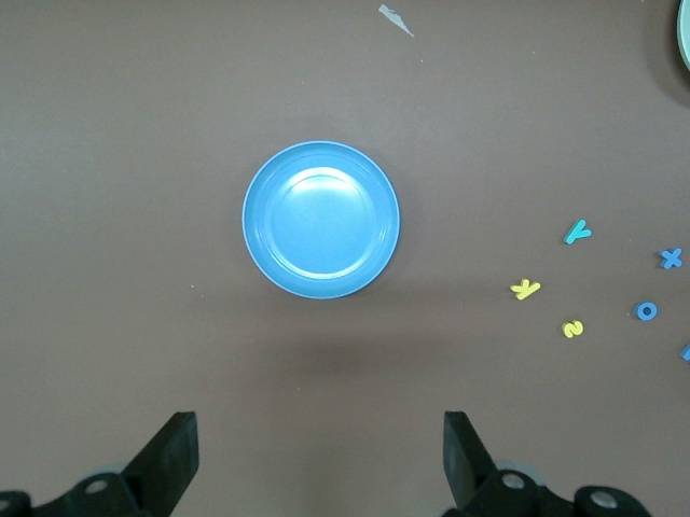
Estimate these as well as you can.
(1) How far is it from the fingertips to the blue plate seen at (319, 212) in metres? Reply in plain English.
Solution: Distance from the fingertips to the blue plate seen at (319, 212): 0.396 m.
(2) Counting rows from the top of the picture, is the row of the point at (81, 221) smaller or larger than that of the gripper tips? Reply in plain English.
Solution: The row number is smaller for the point at (81, 221).
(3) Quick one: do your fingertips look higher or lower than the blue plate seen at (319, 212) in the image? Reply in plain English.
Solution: In the image, the fingertips appear lower than the blue plate seen at (319, 212).
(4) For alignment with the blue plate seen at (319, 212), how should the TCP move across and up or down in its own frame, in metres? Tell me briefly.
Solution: Shift 0.027 m to the left and 0.094 m up.
